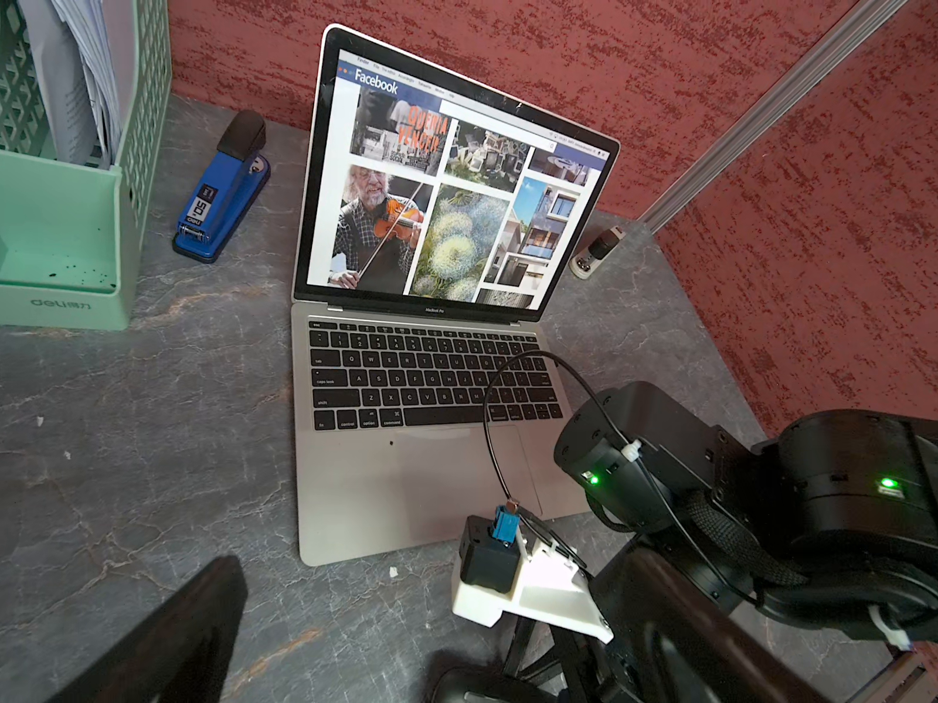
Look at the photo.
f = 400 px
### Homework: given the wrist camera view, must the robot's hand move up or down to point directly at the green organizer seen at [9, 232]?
Up.

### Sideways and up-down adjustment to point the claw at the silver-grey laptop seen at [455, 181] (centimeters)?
Right by 2.0 cm / up by 5.2 cm.

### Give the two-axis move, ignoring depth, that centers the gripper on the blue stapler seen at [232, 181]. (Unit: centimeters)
Left by 18.5 cm / up by 5.2 cm.

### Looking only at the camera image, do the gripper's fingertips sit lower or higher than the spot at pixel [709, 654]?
Higher.

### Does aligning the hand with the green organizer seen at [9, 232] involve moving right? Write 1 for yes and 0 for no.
0

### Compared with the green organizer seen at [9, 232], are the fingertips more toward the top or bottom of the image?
Bottom.

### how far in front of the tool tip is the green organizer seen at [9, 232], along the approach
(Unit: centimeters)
23.0 cm.

